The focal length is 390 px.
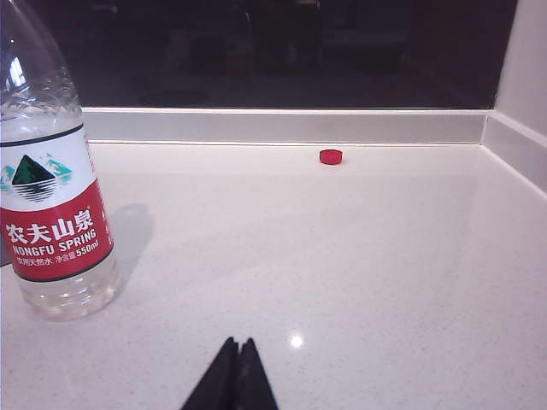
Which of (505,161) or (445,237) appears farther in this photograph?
(505,161)

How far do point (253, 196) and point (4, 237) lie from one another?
26.4cm

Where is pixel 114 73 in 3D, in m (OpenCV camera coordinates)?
(-0.270, -0.215, 0.642)

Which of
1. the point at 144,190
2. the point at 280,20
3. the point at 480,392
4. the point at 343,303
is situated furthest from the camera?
the point at 280,20

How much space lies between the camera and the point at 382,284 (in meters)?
0.310

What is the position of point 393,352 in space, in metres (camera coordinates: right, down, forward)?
(0.073, 0.094, 0.247)

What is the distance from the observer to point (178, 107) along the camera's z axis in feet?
2.173

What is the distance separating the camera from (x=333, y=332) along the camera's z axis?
0.262 meters

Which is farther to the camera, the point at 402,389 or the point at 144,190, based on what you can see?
the point at 144,190

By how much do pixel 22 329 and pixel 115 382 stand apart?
8.9 centimetres

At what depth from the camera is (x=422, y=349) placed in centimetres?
25.0

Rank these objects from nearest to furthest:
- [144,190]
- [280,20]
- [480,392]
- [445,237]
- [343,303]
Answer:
[480,392] < [343,303] < [445,237] < [144,190] < [280,20]

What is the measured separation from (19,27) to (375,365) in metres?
0.279

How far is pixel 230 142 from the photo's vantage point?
25.96 inches

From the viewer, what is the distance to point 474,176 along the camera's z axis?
0.525 meters

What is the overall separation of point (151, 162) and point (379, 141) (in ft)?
1.201

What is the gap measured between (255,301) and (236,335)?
3.5 centimetres

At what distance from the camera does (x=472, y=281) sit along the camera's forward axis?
314 millimetres

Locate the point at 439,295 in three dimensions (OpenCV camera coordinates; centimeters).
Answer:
(12.3, 7.0, 29.8)

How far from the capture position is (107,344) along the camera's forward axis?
0.826ft

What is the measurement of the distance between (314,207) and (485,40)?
16.35 inches

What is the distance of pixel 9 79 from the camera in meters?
0.209

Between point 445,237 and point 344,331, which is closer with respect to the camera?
point 344,331
